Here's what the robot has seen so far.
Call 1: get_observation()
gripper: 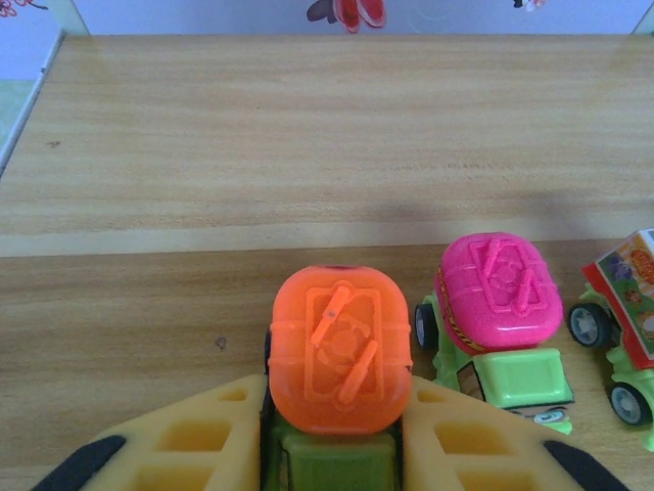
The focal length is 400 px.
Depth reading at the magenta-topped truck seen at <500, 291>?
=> 9 centimetres
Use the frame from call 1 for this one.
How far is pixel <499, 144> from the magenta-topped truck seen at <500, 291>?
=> 9 centimetres
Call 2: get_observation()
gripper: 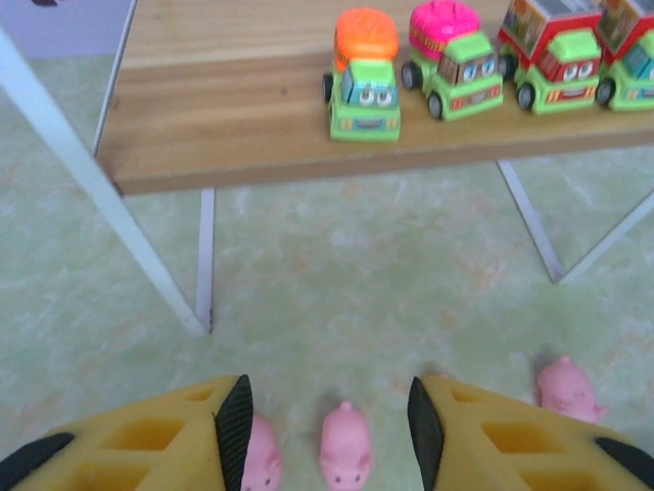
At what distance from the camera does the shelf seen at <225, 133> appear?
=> 18 centimetres
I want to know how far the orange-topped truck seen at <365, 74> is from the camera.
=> 16 centimetres
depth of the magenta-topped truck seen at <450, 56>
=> 17 centimetres
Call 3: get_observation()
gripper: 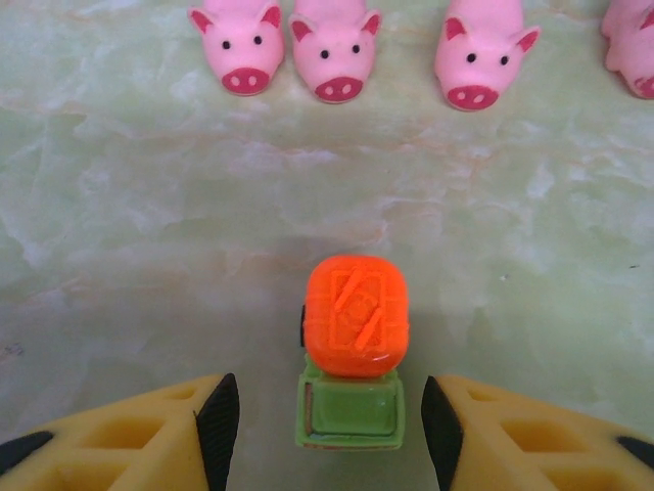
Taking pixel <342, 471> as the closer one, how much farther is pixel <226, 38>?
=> 3 centimetres
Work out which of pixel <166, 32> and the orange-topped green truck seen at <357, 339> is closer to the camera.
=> The orange-topped green truck seen at <357, 339>
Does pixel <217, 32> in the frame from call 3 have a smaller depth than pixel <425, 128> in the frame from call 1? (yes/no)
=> Yes
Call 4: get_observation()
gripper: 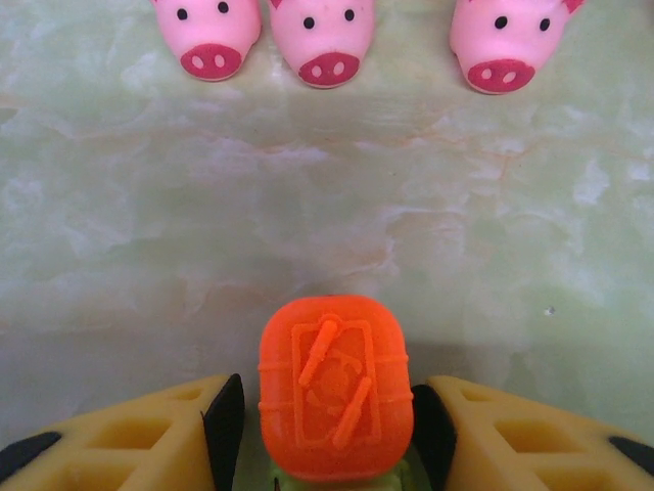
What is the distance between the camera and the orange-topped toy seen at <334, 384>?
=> 6 centimetres
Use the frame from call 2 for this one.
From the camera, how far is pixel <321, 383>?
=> 28 centimetres
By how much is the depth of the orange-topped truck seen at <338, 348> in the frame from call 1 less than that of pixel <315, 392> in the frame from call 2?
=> 21 centimetres
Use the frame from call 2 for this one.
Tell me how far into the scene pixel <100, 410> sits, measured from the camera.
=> 27 centimetres
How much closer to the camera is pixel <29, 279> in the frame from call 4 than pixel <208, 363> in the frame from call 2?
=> 18 centimetres
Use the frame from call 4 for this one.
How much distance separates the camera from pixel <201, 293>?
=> 11 centimetres
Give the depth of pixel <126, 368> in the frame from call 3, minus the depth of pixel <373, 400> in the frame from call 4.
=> 6 centimetres
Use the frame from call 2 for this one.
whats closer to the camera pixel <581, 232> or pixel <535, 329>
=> Pixel <535, 329>
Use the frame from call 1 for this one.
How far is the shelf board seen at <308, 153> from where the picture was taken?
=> 15 centimetres
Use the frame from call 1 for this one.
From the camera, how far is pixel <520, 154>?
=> 16 centimetres
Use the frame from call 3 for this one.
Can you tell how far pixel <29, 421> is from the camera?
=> 12 centimetres
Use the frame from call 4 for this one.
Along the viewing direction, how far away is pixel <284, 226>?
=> 11 centimetres
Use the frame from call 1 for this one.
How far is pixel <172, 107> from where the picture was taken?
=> 16 centimetres
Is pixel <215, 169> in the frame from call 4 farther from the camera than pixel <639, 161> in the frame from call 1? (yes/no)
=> No
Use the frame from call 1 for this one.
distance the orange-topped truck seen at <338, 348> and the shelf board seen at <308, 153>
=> 10 centimetres
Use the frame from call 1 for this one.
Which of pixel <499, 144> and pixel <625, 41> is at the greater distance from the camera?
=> Pixel <625, 41>
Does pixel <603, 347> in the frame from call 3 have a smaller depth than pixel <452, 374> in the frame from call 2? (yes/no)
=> Yes
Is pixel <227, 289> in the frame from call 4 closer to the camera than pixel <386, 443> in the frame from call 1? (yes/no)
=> No
